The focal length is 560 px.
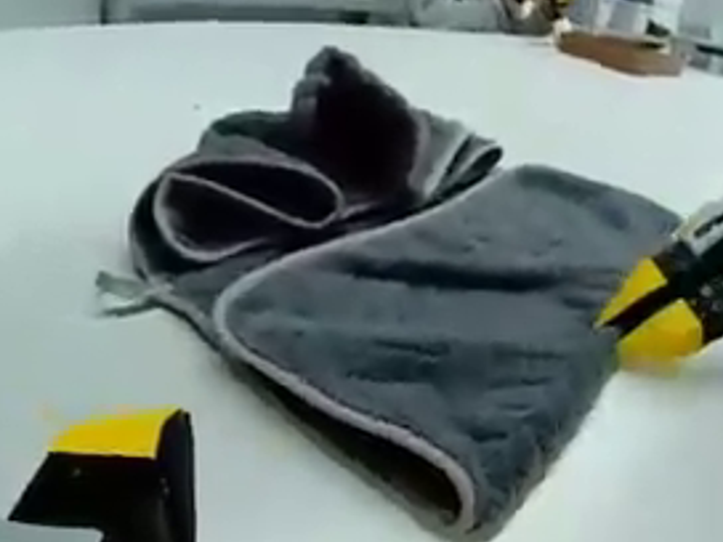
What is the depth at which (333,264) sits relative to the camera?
31.0 cm

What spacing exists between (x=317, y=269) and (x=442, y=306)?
0.227 ft

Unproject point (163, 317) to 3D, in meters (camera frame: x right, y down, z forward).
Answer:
(-0.102, 0.026, 0.278)

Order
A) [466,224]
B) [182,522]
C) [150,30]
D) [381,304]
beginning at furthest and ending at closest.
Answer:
[150,30] → [466,224] → [381,304] → [182,522]

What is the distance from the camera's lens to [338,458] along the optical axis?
217mm

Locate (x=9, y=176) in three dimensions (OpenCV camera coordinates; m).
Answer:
(-0.285, -0.058, 0.382)

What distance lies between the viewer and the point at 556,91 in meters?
0.89

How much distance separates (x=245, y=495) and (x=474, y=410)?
98 millimetres

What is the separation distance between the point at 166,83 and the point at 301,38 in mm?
447

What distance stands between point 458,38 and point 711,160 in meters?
0.81

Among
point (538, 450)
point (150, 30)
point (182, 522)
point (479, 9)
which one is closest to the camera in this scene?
point (182, 522)

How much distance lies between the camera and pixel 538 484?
0.684 ft

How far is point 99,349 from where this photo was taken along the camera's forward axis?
25.1cm

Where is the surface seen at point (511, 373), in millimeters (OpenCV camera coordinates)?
(66, 48, 248)

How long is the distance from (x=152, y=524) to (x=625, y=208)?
1.390 ft

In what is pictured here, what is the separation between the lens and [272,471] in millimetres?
208

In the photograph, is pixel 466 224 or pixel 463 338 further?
pixel 466 224

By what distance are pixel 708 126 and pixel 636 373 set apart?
2.593ft

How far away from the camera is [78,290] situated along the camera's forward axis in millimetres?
284

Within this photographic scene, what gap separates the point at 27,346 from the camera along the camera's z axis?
0.24m

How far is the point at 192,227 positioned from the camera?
31.5cm

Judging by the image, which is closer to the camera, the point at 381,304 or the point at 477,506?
the point at 477,506

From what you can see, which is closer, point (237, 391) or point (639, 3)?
point (237, 391)
